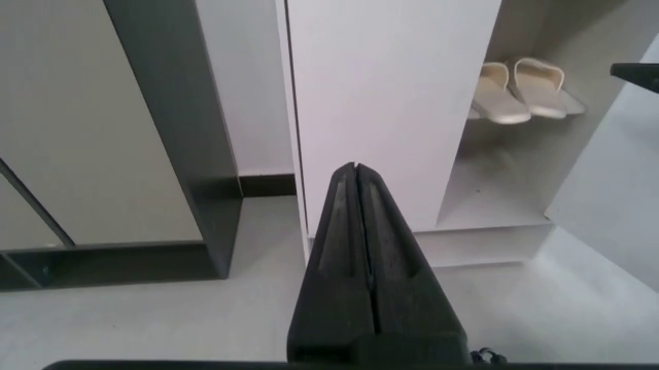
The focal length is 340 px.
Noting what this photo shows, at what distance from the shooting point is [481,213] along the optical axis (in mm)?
703

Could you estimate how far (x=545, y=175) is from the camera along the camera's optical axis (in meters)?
0.684

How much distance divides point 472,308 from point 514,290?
0.376ft

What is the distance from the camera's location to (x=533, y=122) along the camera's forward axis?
0.713 meters

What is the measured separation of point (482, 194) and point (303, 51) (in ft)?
1.697

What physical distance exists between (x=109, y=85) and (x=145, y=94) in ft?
0.144

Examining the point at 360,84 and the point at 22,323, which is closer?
the point at 360,84

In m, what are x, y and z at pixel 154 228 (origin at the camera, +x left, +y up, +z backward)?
(0.326, -0.073, -0.633)

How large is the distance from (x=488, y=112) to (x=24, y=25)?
0.642 meters

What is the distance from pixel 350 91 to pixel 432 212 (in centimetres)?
30.6

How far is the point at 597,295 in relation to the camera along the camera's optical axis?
28.91 inches

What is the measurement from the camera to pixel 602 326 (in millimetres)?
690

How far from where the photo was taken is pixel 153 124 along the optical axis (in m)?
0.487

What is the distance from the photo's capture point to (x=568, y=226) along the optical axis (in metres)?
0.646

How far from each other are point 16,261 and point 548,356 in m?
1.065

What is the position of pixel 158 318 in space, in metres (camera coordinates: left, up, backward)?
(0.357, -0.269, -0.703)

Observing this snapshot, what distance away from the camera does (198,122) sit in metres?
0.633

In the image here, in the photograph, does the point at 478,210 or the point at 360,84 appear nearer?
the point at 360,84

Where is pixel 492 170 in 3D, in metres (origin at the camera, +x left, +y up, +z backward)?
(-0.384, 0.047, -0.784)

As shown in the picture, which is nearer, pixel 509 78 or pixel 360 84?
pixel 360 84

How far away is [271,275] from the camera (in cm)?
76.9
